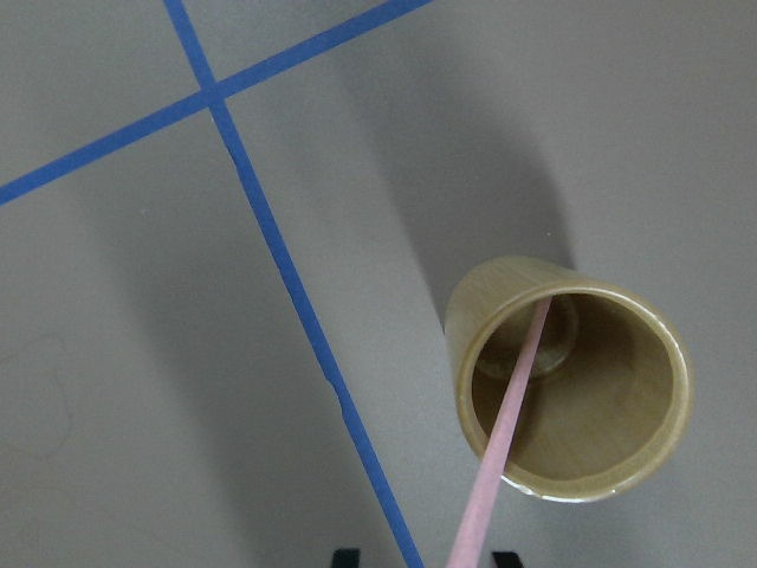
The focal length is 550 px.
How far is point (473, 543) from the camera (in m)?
0.160
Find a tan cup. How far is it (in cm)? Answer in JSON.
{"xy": [467, 321], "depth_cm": 22.0}
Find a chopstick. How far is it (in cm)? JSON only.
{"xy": [512, 408], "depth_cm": 21.3}
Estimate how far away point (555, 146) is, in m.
0.305
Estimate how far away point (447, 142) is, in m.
0.310
